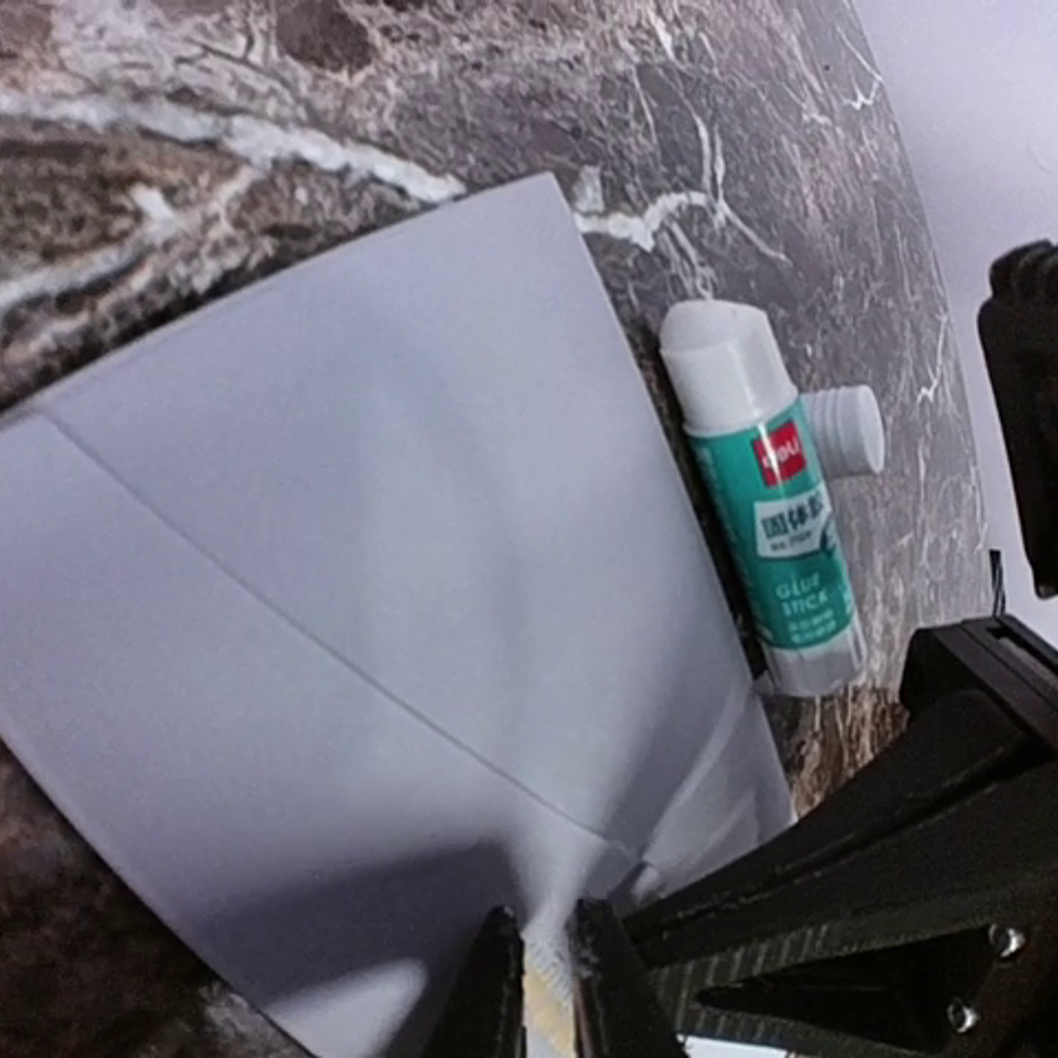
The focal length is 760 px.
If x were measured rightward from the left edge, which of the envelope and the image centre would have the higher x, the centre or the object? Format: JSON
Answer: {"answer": "the centre"}
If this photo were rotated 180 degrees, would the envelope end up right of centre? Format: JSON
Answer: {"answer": "yes"}
